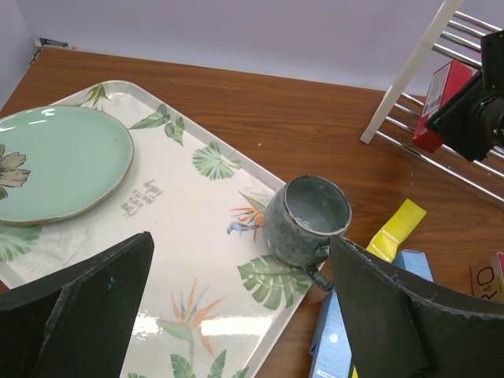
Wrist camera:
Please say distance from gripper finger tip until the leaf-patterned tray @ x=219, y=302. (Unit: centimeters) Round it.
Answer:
22
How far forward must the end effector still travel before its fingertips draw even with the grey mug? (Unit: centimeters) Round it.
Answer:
16
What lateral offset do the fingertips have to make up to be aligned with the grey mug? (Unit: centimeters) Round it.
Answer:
right 8
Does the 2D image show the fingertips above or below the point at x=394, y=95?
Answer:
below
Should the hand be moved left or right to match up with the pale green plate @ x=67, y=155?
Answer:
left
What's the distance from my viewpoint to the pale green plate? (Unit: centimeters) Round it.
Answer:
40
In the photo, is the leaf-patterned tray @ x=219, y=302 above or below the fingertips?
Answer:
below
